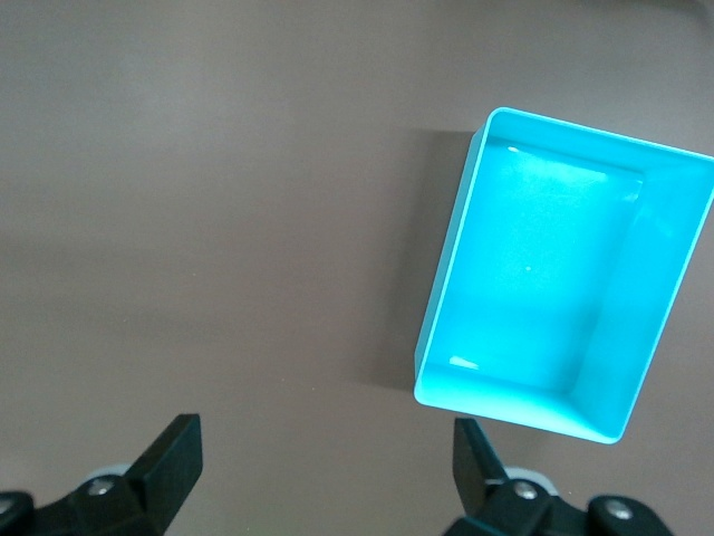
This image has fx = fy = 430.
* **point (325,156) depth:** 0.524m
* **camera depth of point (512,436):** 0.591m
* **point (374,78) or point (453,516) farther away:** point (453,516)
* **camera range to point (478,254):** 0.546m
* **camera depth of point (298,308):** 0.562m
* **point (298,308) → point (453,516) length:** 0.376m
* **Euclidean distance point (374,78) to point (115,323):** 0.456m
